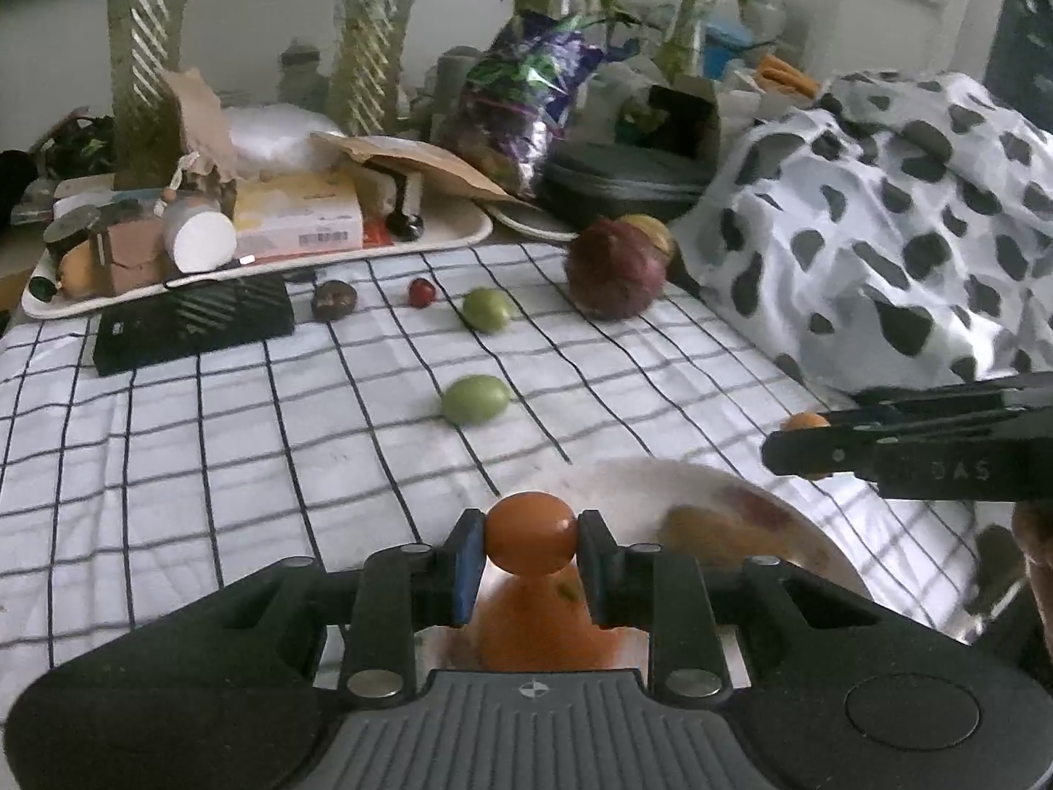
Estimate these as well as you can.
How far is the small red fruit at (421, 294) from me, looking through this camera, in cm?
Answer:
37.6 cm
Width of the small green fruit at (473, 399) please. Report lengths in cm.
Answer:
2.6 cm
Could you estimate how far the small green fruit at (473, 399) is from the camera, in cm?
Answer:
28.8 cm
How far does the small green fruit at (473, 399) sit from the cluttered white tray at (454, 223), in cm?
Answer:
25.6 cm
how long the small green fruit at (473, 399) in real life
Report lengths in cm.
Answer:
3.9 cm
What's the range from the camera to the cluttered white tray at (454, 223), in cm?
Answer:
48.0 cm
